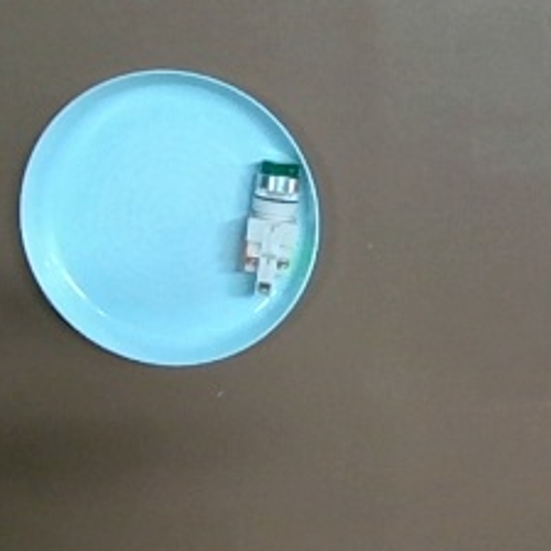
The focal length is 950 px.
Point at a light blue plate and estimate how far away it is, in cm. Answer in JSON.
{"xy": [135, 197], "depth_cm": 59.6}
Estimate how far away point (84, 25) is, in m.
0.570
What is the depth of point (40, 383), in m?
0.629
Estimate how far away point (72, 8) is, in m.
0.568
